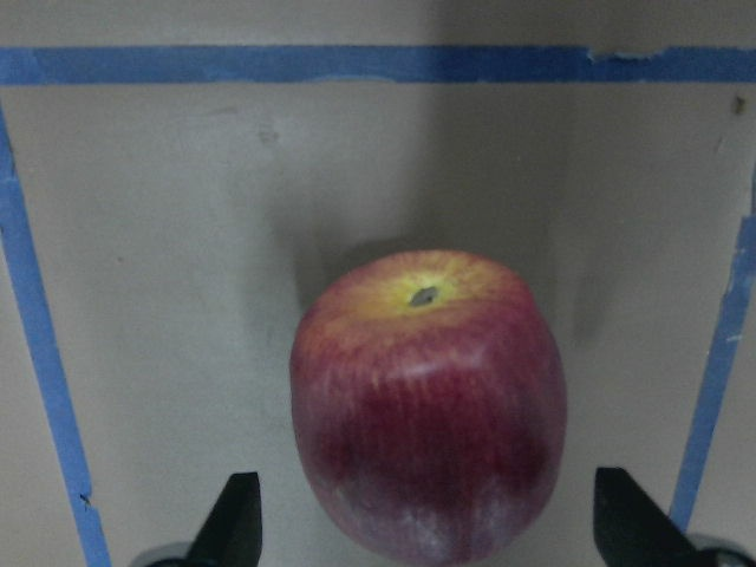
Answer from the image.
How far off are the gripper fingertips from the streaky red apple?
That's about 0.053 meters.

